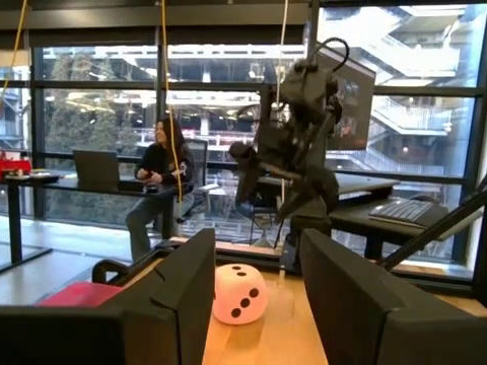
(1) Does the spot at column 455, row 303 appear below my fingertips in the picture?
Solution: yes
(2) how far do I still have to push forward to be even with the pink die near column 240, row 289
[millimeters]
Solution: 337
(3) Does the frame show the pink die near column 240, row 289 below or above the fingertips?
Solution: below
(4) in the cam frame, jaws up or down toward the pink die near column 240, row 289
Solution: down
